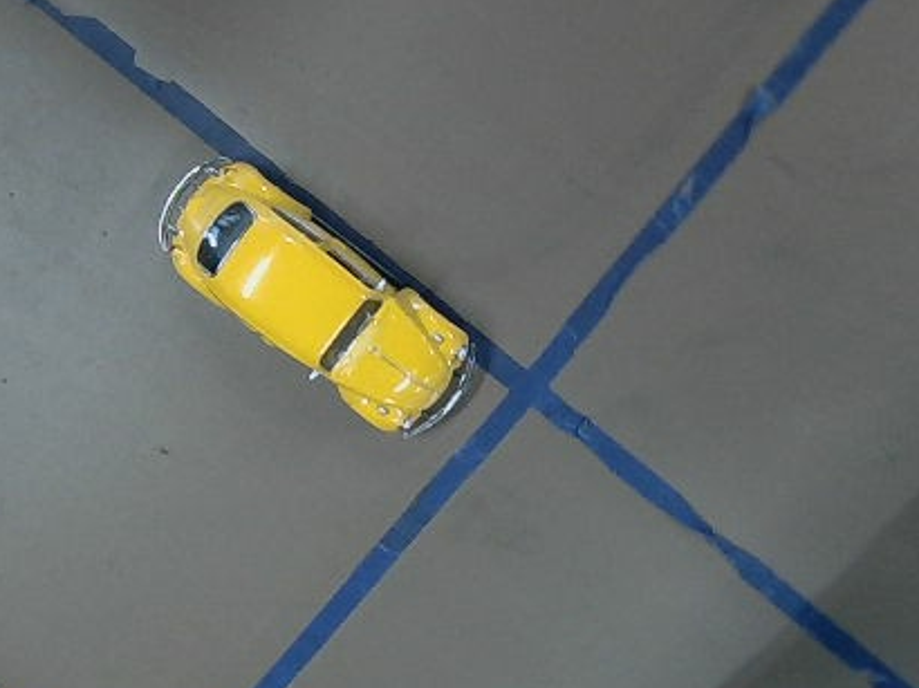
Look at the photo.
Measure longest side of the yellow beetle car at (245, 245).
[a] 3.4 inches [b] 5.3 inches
b
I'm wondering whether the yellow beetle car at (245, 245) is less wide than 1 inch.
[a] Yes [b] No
b
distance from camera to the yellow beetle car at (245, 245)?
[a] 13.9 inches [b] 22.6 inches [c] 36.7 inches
a
